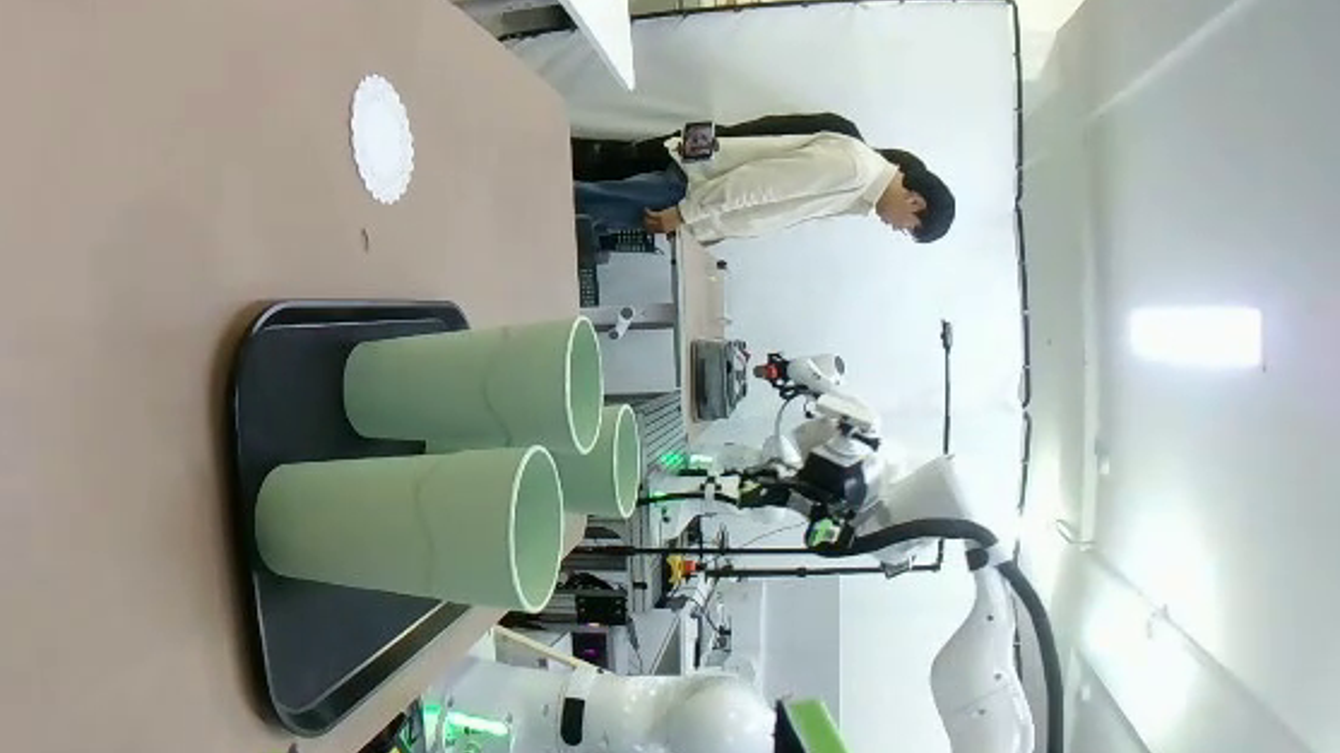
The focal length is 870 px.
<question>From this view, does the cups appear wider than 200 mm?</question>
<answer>No</answer>
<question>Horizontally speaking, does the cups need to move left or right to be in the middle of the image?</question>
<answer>Right</answer>
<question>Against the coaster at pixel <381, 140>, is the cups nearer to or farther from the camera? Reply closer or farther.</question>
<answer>Closer</answer>
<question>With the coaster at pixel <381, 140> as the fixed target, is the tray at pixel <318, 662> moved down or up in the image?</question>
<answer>Up</answer>
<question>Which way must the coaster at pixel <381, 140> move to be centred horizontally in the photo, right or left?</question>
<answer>Right</answer>
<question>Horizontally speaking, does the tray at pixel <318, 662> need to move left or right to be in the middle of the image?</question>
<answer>Right</answer>
